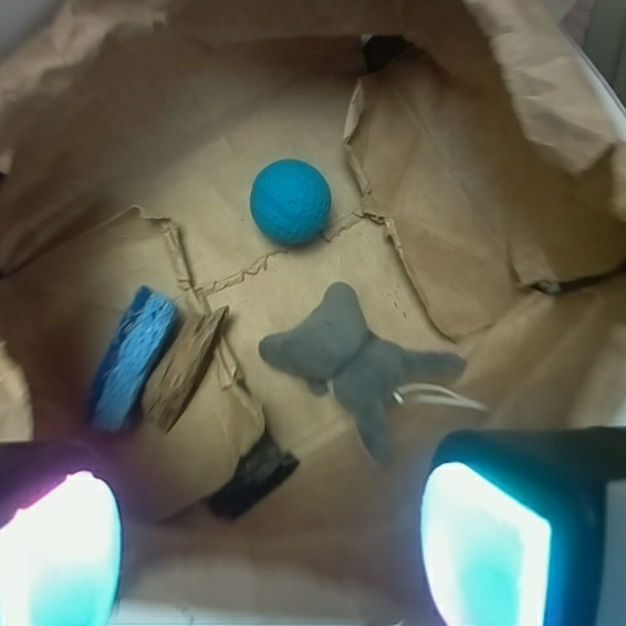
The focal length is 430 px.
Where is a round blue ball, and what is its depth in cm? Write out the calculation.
Pixel: (290, 194)
Edges: (290, 159), (290, 244)
Apparent size = 244 - 159 = 85 px
Real size ≈ 4.1 cm
Distance = focal length × real size / apparent size = 430 × 4.1 / 85 = 20.7 cm
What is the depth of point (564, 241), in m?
0.184
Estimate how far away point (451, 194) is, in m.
0.232
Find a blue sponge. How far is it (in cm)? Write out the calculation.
Pixel: (148, 325)
Edges: (99, 428), (161, 295)
Apparent size = √((161 - 99)² + (428 - 295)²) = 147 px
Real size ≈ 6.9 cm
Distance = focal length × real size / apparent size = 430 × 6.9 / 147 = 20.2 cm
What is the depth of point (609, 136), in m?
0.125
